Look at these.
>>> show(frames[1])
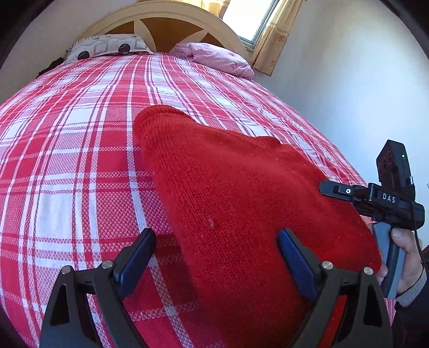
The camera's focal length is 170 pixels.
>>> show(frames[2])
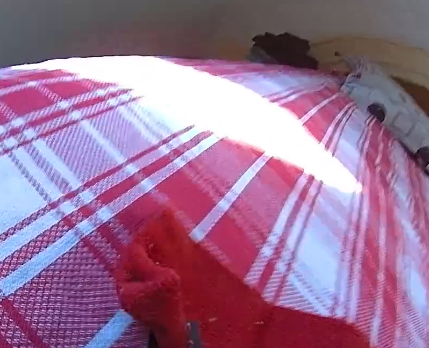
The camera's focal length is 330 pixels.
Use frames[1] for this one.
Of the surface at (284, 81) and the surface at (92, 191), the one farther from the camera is the surface at (284, 81).
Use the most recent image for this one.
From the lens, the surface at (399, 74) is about 134.1 centimetres away.
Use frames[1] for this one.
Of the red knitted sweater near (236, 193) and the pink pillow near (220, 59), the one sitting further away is the pink pillow.
